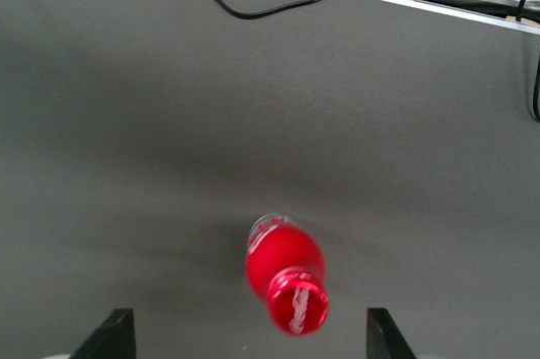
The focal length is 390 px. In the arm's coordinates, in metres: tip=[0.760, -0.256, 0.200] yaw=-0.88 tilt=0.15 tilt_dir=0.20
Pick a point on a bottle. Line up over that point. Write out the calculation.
Bottle: at (286, 273)
Where the gripper would land: (246, 266)
Gap right in the image ≈ 0.020 m
Gap up in the image ≈ 0.007 m
Image right, in the arm's axes = (cos(yaw), sin(yaw)) = (cos(-0.88), sin(-0.88)) = (0.637, -0.771)
Image up, in the arm's axes = (-sin(yaw), cos(yaw)) = (0.771, 0.637)
Move = gap right * image right + gap up * image up = 0.020 * (0.637, -0.771) + 0.007 * (0.771, 0.637) = (0.018, -0.011) m
Goal = tip + move = (0.760, -0.256) + (0.018, -0.011) = (0.778, -0.267) m
Distance to move = sqrt(0.018^2 + (-0.011)^2) = 0.021 m
Lined up before moving (within 0.02 m)? 0.021 >= 0.02, so no
